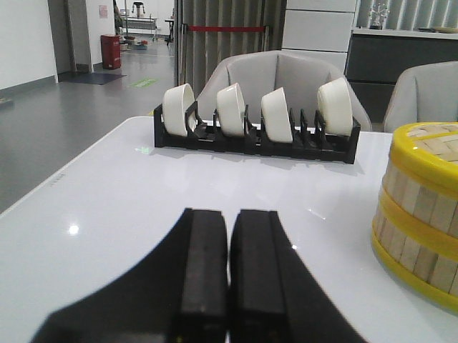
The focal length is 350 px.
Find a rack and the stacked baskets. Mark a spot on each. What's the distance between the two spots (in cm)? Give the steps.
Rack: pixel (257, 136), depth ≈ 75.2 cm
Stacked baskets: pixel (421, 214), depth ≈ 35.5 cm
Gap in the image plane ≈ 16.7 cm
Depth gap = 75.2 - 35.5 = 39.7 cm
Total distance = sqrt(gap in the image plane^2 + depth gap^2) = sqrt(16.7^2 + 39.7^2) = 43.1 cm
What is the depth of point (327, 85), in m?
0.702
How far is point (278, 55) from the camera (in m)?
1.070
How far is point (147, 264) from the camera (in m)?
0.086
